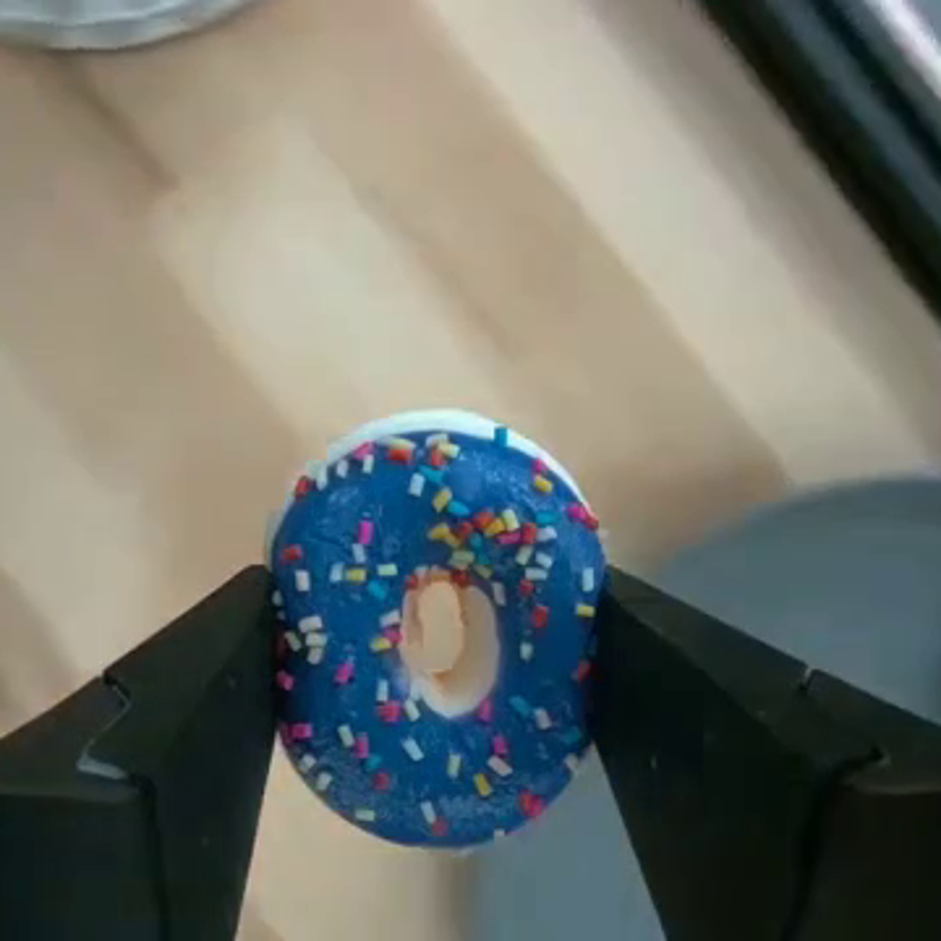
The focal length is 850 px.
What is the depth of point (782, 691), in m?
0.071
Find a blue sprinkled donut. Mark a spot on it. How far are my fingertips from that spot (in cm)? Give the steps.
Where the fingertips would meet: at (444, 611), depth ~ 10.9 cm
Blue sprinkled donut: at (435, 539), depth ~ 9.7 cm
Forward = object depth - fingertip depth = 9.7 - 10.9 = -1.2 cm
Right of the fingertips ~ -0.2 cm
Down from the fingertips ~ -1.0 cm
Straight-line distance = sqrt(forward**2 + right**2 + down**2) = sqrt((-1.2)**2 + (-0.2)**2 + (-1.0)**2) = 1.6 cm
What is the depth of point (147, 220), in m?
0.199
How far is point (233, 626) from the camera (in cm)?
8.5
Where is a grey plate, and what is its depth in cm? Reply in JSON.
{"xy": [871, 573], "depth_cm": 19.8}
